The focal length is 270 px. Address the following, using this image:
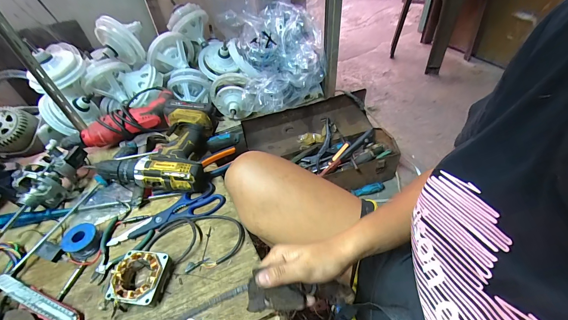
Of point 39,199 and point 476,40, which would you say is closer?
point 39,199

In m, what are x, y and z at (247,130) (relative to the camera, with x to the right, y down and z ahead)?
(-0.122, -0.098, 0.905)

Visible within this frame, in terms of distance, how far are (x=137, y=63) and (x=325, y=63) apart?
59.9cm

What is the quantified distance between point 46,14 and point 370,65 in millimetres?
1419

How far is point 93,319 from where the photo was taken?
0.40 metres

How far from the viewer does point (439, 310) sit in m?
0.21

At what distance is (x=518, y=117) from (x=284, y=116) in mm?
751

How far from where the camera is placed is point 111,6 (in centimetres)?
101.5

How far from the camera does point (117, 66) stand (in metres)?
0.79

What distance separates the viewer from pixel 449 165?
0.830 ft

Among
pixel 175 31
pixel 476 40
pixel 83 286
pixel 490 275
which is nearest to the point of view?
pixel 490 275

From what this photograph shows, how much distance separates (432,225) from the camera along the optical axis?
0.814 feet

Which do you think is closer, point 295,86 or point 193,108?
point 193,108

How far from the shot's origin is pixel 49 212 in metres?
0.52

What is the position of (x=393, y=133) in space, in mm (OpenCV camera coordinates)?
(459, -112, 1131)

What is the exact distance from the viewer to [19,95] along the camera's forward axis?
1023mm

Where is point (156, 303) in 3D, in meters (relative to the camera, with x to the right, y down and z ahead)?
(-0.195, 0.218, 0.412)

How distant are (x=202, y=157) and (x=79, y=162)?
24.7cm

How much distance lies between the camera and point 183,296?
0.42 meters

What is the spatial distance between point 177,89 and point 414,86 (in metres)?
1.13

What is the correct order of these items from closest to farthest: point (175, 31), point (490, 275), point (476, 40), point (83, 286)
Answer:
point (490, 275), point (83, 286), point (175, 31), point (476, 40)

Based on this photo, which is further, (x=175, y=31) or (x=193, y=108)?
(x=175, y=31)

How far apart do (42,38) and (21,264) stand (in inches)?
28.48
